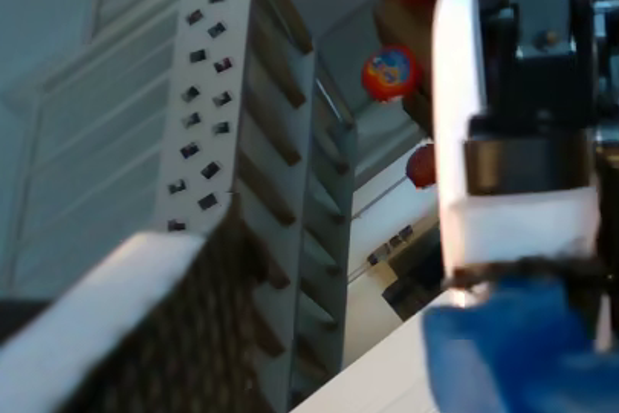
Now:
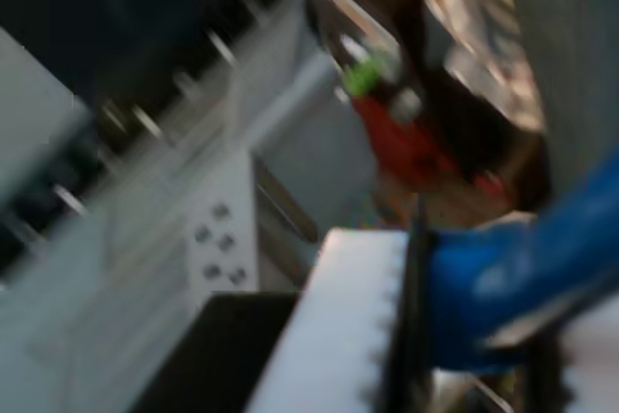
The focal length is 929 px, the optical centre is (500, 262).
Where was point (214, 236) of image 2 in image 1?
[205, 18]
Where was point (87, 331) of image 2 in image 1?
[64, 91]
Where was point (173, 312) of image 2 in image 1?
[153, 89]
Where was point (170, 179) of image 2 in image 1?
out of view
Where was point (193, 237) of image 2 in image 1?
[183, 16]
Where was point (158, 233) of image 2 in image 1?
[147, 4]
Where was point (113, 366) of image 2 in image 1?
[86, 131]
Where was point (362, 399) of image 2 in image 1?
moved
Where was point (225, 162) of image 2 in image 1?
out of view
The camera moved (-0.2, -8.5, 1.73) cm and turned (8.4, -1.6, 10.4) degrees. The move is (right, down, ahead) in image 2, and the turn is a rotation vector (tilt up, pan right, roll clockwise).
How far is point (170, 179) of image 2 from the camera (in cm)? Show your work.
In image 1: out of view, so can't triangulate
Depth by eye ≈ 379.4 cm
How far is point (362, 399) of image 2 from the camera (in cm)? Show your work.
In image 1: it moved, so can't triangulate
Depth by eye ≈ 7.8 cm
